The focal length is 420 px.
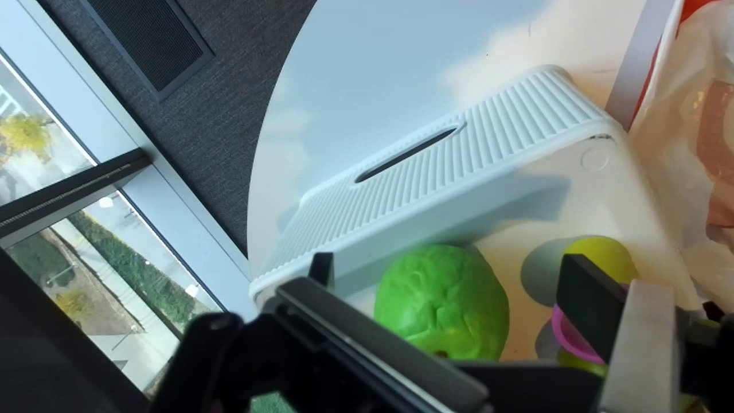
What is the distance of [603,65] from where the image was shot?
34.7 cm

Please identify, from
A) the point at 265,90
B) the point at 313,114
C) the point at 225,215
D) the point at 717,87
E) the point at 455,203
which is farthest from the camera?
the point at 225,215

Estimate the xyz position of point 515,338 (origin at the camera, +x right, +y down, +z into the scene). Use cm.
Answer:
(10.2, 9.0, 29.2)

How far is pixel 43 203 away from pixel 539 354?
1091mm

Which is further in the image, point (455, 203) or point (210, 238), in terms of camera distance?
point (210, 238)

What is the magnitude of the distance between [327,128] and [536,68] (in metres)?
0.20

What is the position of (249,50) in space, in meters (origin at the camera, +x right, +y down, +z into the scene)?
(-0.336, -0.448, 1.190)

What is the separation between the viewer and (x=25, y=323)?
818 mm

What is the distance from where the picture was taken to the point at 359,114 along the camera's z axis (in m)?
0.41

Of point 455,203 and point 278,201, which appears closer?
point 455,203

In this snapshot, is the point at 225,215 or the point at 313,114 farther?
the point at 225,215

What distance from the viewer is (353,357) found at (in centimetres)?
8.6

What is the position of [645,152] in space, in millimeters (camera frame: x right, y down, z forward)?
(214, -44, 326)

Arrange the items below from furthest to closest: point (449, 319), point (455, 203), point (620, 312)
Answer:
point (455, 203), point (449, 319), point (620, 312)

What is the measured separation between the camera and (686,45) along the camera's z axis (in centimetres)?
30.8

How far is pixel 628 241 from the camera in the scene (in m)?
0.24

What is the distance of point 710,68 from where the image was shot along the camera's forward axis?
312mm

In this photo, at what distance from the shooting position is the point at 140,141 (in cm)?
134.4

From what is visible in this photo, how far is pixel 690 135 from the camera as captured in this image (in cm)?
33.1

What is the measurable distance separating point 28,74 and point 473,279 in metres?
1.62

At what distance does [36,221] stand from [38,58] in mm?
635

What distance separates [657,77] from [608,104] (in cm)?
5.4

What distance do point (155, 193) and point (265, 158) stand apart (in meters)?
1.15
